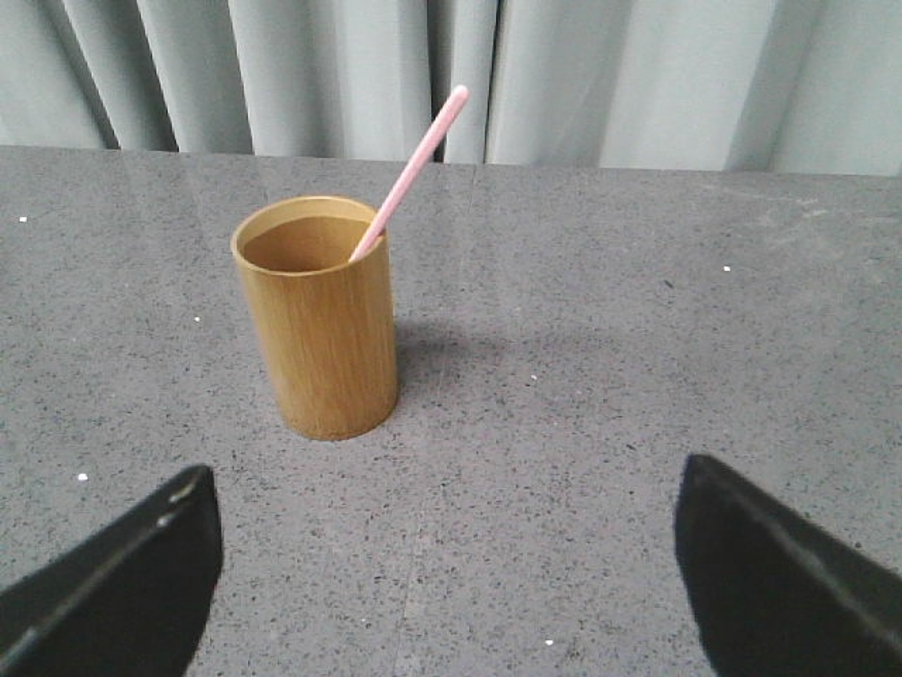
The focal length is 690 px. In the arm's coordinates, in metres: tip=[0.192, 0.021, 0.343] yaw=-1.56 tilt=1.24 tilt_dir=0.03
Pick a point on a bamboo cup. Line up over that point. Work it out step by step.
Bamboo cup: at (320, 309)
Where the gripper would land: below the picture
Offset right in the picture ≈ -0.077 m
Offset up in the picture ≈ 0.212 m
Picture right, in the arm's axes = (cos(yaw), sin(yaw)) = (cos(-1.56), sin(-1.56)) = (0.011, -1.000)
Picture up, in the arm's axes = (-sin(yaw), cos(yaw)) = (1.000, 0.011)
Move = offset right × picture right + offset up × picture up = -0.077 × (0.011, -1.000) + 0.212 × (1.000, 0.011) = (0.211, 0.079) m
New position = tip + move = (0.192, 0.021) + (0.211, 0.079) = (0.403, 0.100) m
Length of the move = √(0.211² + 0.079²) = 0.225 m
Lined up to begin with (within 0.02 m)? 0.225 ≥ 0.02, so no
